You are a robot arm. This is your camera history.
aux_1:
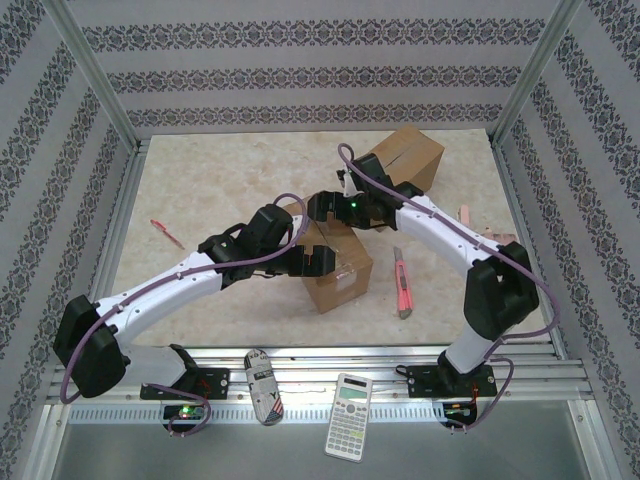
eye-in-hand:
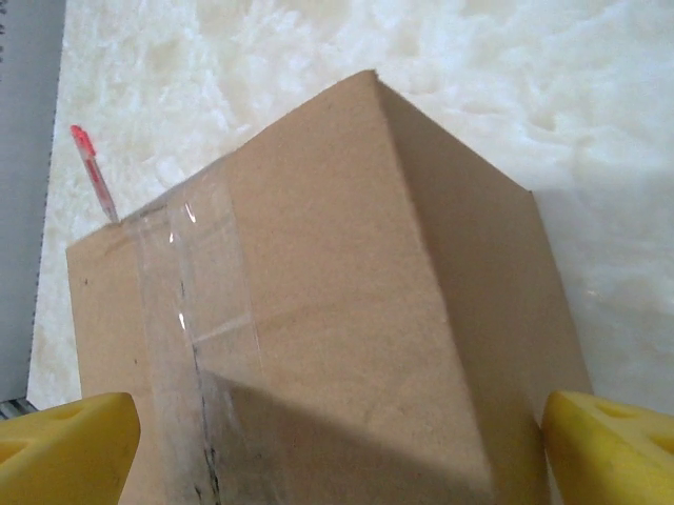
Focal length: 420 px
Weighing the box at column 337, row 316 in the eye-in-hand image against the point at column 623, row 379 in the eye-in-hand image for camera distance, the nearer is the box at column 337, row 316 in the eye-in-hand image.
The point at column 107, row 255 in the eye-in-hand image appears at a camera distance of 5.3 inches.
